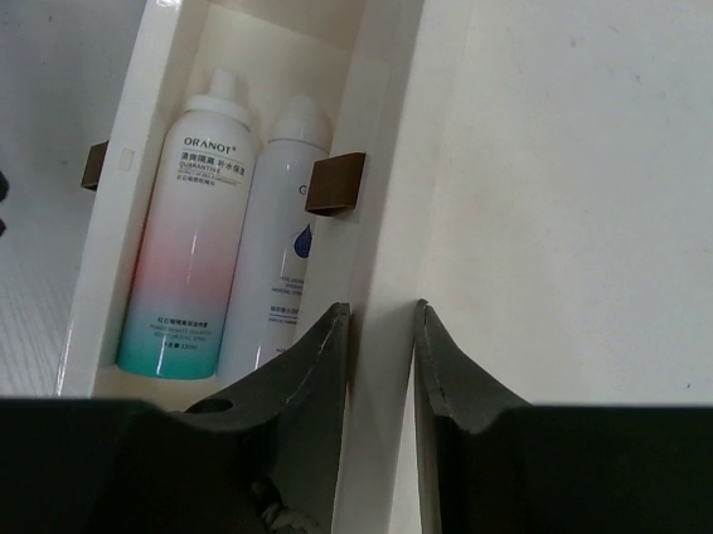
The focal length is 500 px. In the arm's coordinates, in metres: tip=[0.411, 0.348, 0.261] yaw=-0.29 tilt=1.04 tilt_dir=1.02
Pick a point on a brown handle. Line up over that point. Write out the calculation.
Brown handle: at (336, 185)
Going straight down, the gripper lands at: (382, 315)
Error right in the image ≈ -0.006 m
Error up in the image ≈ 0.045 m
Image right, in the arm's axes = (cos(yaw), sin(yaw)) = (cos(-0.29), sin(-0.29)) = (0.958, -0.286)
Image up, in the arm's axes = (-sin(yaw), cos(yaw)) = (0.286, 0.958)
Move = error right * image right + error up * image up = -0.006 * (0.958, -0.286) + 0.045 * (0.286, 0.958) = (0.007, 0.045) m
Goal = tip + move = (0.411, 0.348) + (0.007, 0.045) = (0.418, 0.393) m
Distance to move = sqrt(0.007^2 + 0.045^2) = 0.046 m
Already lined up (within 0.02 m)? 0.046 >= 0.02, so no
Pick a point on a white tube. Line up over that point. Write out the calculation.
White tube: at (284, 248)
Going straight down, the gripper lands at: (382, 315)
Error right in the image ≈ -0.010 m
Error up in the image ≈ 0.031 m
Image right, in the arm's axes = (cos(yaw), sin(yaw)) = (cos(-0.29), sin(-0.29)) = (0.958, -0.286)
Image up, in the arm's axes = (-sin(yaw), cos(yaw)) = (0.286, 0.958)
Move = error right * image right + error up * image up = -0.010 * (0.958, -0.286) + 0.031 * (0.286, 0.958) = (-0.001, 0.033) m
Goal = tip + move = (0.411, 0.348) + (-0.001, 0.033) = (0.410, 0.381) m
Distance to move = sqrt((-0.001)^2 + 0.033^2) = 0.033 m
Already lined up (within 0.02 m)? 0.033 >= 0.02, so no
